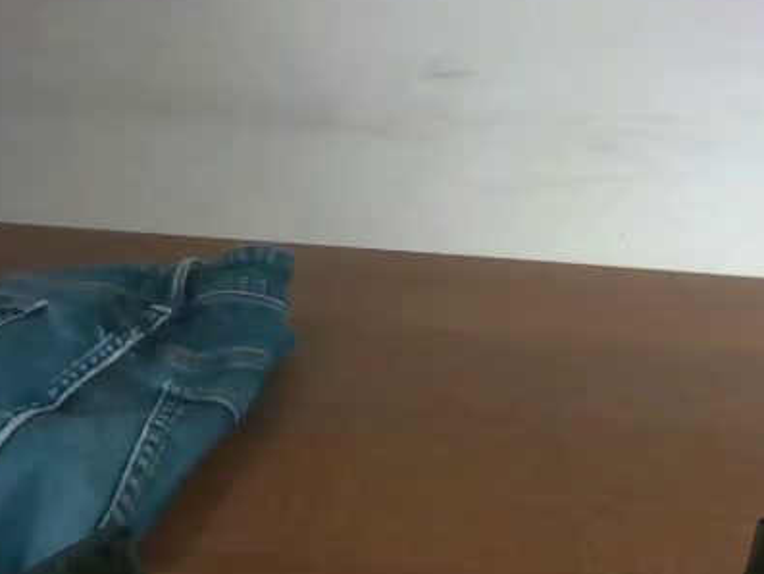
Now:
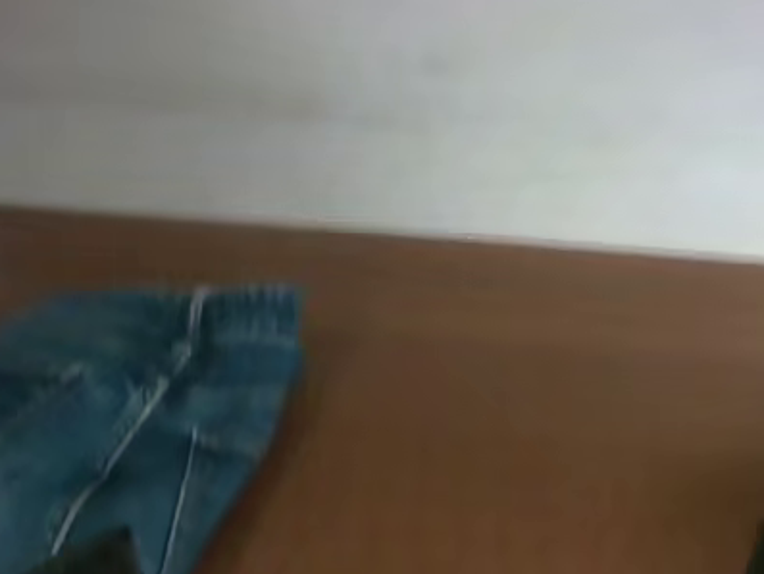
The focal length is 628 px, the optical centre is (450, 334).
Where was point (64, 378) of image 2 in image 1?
[26, 309]
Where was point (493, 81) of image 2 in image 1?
[491, 88]
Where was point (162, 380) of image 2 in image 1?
[136, 331]
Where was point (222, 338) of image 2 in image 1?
[206, 296]
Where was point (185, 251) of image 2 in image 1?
[175, 261]
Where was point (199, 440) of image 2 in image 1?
[170, 390]
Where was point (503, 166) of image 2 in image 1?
[501, 177]
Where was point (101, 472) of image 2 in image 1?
[53, 400]
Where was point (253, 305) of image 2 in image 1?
[241, 267]
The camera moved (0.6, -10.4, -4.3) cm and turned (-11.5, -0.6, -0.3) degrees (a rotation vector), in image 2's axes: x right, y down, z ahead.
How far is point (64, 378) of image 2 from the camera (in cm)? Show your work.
In image 1: (26, 309)
Lens distortion: small
Without the rotation = (26, 309) rotated by (11.5, 0.6, 0.3) degrees = (24, 178)
Parallax in y = 178 - 378 = -200 px
Pixels from centre = 178 - 334 = -156 px
Depth = (focal length × move down - pixels from centre × move ahead) / parallax = (628 × (-10.4) - (-156) × (-4.3)) / (-200) = (-6531.2 - 670.8) / (-200) = -7202 / (-200) = 36.0 cm
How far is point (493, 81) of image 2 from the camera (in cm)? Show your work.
In image 1: (491, 88)
Lens distortion: small
Without the rotation = (491, 88) rotated by (11.5, 0.6, 0.3) degrees = (504, -72)
Parallax in y = -72 - 81 = -153 px
Pixels from centre = -72 - 334 = -406 px
Depth = (focal length × move down - pixels from centre × move ahead) / parallax = (628 × (-10.4) - (-406) × (-4.3)) / (-153) = (-6531.2 - 1745.8) / (-153) = -8277 / (-153) = 54.1 cm
